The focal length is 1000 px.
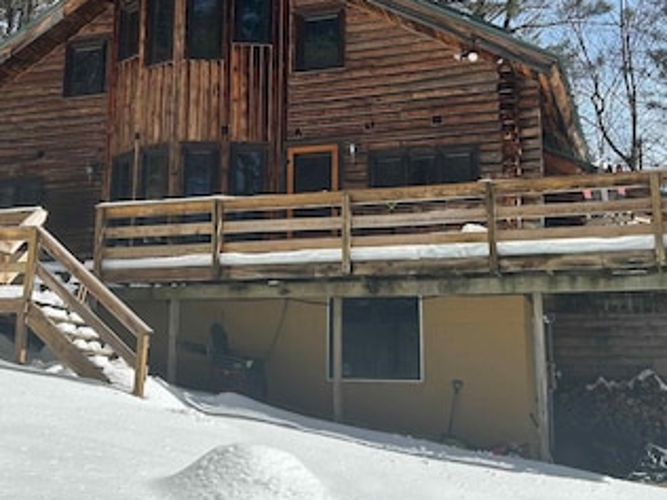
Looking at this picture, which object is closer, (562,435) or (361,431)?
(361,431)

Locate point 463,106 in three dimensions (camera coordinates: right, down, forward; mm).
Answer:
(2098, -2341, 16311)

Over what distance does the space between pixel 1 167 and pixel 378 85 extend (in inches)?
302

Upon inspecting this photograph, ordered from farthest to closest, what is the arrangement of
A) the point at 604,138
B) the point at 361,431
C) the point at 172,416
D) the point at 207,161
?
the point at 604,138 > the point at 207,161 > the point at 361,431 > the point at 172,416

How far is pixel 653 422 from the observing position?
1812cm

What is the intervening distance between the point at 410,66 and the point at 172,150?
4263 millimetres

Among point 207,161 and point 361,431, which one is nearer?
point 361,431

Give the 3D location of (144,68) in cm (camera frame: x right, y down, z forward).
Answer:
(-334, -320, 1727)

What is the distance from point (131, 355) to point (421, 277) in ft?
13.8

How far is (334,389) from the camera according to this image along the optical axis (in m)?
15.1

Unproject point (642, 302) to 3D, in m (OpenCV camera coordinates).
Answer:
(5.05, 0.84, 16.96)

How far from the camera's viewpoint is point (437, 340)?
15.4 metres

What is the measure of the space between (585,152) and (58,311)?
541 inches

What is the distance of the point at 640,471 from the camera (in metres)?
16.3

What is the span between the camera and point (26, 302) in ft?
39.8

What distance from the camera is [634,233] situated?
1296 centimetres

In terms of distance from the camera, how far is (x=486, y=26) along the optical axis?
15492 mm

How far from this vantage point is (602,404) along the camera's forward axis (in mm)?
18432

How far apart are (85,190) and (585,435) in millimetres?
9964

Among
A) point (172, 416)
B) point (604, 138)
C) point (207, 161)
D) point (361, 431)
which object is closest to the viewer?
point (172, 416)

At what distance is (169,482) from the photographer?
6.47 metres

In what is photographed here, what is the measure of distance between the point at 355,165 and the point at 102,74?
541 cm

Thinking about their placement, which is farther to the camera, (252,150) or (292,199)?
(252,150)
